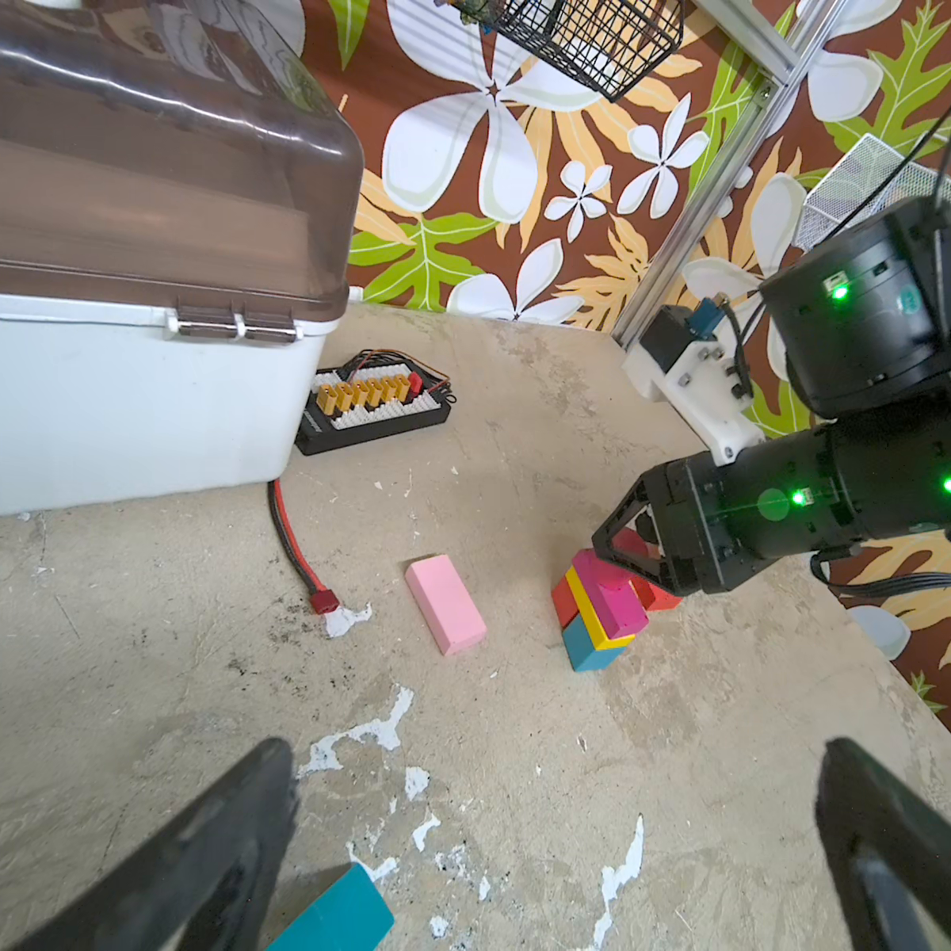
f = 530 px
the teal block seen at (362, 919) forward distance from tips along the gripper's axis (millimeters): 62
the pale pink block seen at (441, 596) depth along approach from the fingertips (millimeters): 219
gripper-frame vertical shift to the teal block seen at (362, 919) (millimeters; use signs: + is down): +174
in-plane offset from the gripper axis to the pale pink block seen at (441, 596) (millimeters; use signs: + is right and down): -72, +140
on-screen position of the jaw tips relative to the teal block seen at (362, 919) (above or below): above
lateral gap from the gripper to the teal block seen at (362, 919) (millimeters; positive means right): -81
